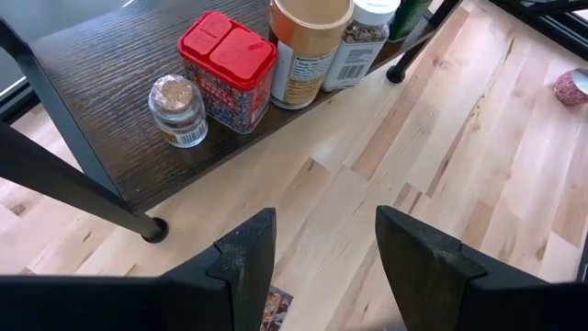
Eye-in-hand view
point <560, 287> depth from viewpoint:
3.8 centimetres
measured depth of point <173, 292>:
3.9 centimetres
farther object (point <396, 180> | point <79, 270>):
point <396, 180>
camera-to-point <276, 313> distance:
33.7 centimetres
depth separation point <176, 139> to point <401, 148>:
18.8 centimetres
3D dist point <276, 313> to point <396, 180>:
23.7 centimetres
